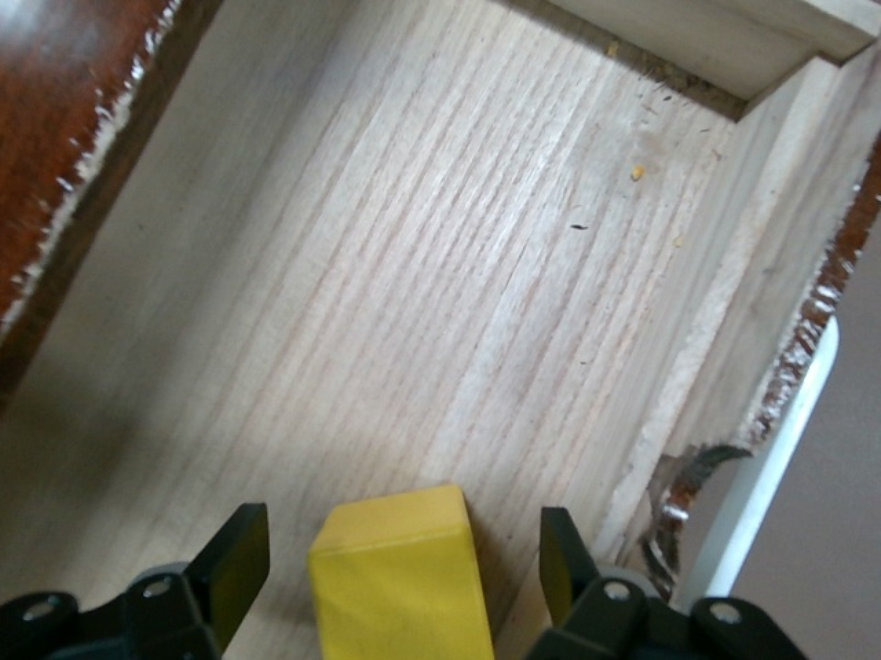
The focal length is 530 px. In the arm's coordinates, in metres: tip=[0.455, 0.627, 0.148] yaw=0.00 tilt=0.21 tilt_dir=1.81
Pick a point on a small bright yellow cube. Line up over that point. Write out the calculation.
Small bright yellow cube: at (399, 578)
Spot straight below the gripper: (410, 520)
Gap right in the image ≈ -0.003 m
Gap up in the image ≈ -0.016 m
Image right, in the arm's axes = (cos(yaw), sin(yaw)) = (cos(0.00), sin(0.00)) = (1.000, 0.000)
Image up, in the arm's axes = (-sin(yaw), cos(yaw)) = (0.000, 1.000)
Move = gap right × image right + gap up × image up = -0.003 × (1.000, 0.000) + (-0.016) × (0.000, 1.000) = (-0.003, -0.016) m
Target = tip + move = (0.455, 0.627) + (-0.003, -0.016) = (0.452, 0.611) m
Length of the move = √((-0.003)² + (-0.016)²) = 0.016 m
Lined up already (within 0.02 m)? 0.016 < 0.02, so yes
